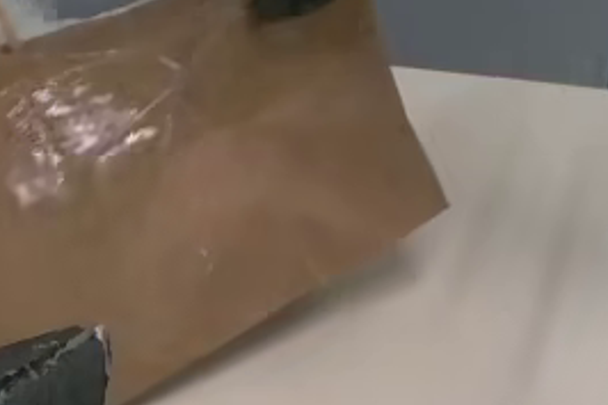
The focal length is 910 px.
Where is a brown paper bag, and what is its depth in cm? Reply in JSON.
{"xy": [163, 168], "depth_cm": 34.0}
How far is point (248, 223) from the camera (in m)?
0.354
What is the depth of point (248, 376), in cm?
35.2
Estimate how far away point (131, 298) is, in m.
0.334
